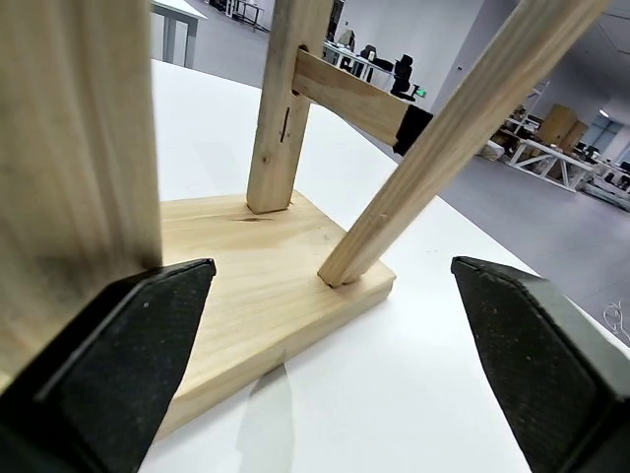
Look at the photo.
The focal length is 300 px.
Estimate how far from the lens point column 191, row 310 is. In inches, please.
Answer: 3.3 inches
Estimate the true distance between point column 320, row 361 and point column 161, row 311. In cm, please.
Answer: 13.6 centimetres
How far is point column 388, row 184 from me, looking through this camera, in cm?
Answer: 15.4 centimetres
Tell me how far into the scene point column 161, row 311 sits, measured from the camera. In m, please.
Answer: 0.069 metres
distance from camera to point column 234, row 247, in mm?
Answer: 209 millimetres
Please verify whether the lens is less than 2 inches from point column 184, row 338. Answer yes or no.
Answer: no
